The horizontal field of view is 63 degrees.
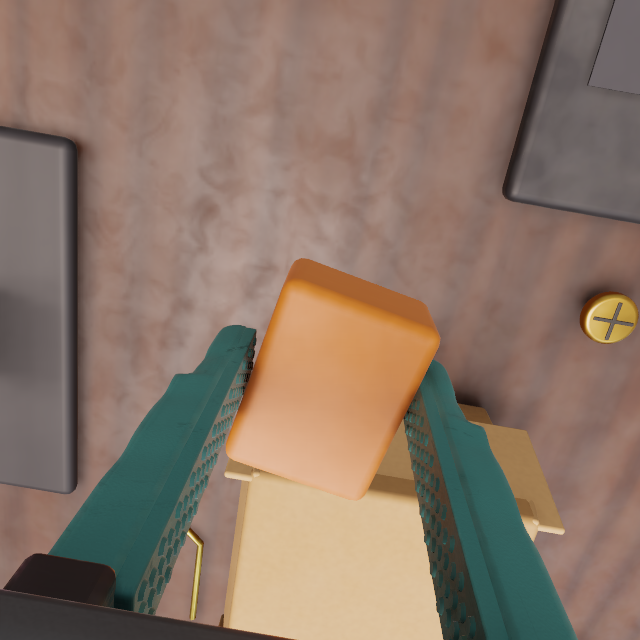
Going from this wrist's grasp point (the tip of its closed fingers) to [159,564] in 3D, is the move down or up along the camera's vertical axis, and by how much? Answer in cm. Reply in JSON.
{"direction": "down", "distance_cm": 2.4}

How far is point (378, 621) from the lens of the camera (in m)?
0.347

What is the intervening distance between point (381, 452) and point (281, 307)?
51mm

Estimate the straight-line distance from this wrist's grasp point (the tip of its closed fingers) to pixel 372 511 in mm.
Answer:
182

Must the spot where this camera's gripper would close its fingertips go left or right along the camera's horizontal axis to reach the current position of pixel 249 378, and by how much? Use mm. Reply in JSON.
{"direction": "left", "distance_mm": 23}

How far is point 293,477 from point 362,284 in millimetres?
60

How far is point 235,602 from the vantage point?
348 millimetres

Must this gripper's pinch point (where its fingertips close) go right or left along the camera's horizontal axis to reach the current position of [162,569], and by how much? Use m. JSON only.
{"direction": "left", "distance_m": 0.028}

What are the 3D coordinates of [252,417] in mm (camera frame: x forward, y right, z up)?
(147, -19, -28)

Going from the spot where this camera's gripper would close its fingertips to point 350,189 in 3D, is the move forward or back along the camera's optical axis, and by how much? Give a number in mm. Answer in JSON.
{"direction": "forward", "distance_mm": 221}

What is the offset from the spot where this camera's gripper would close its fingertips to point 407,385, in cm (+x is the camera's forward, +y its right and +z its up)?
(-2.7, 2.1, -0.3)

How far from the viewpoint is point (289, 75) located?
36.4 cm

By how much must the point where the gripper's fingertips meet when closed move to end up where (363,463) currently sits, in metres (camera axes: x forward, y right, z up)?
(-0.017, 0.009, -0.027)

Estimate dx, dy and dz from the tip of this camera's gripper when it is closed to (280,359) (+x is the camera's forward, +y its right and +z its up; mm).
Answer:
(-27, -14, 4)

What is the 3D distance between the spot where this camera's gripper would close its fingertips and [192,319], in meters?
0.286

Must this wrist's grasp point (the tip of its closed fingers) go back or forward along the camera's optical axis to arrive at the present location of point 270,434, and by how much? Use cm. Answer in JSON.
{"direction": "back", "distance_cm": 1.9}

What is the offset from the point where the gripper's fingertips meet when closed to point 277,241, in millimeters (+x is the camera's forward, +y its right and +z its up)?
(238, -36, 76)

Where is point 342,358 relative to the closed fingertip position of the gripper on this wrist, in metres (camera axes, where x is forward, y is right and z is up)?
(-0.029, 0.003, 0.004)

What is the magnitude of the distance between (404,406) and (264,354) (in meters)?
0.041

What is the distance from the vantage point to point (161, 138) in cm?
38.3
